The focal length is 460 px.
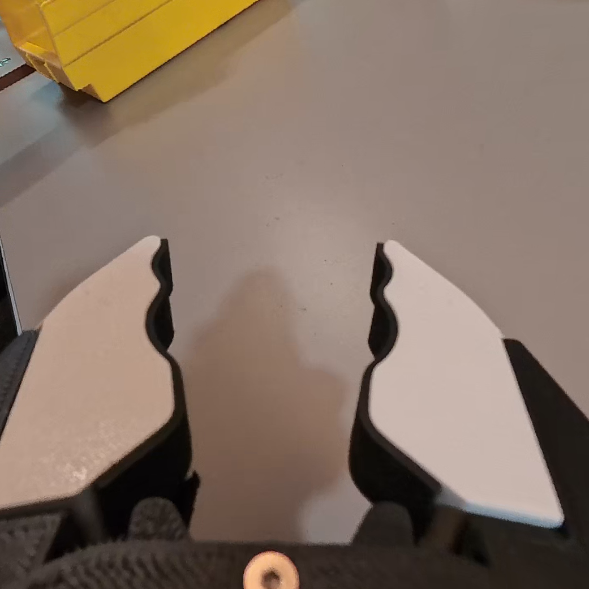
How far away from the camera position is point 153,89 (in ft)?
1.471

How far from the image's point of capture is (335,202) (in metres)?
0.265

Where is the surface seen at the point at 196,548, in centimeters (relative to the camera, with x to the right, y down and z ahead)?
(-1.2, 2.9, 5.5)

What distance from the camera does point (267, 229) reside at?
0.876 feet

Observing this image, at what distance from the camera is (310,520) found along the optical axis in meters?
0.167

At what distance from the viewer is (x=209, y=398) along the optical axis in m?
0.208

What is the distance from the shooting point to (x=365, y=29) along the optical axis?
15.35 inches

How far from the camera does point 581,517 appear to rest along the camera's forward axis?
65 millimetres

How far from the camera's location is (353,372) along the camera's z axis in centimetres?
19.7

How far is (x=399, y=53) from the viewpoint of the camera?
34.9cm
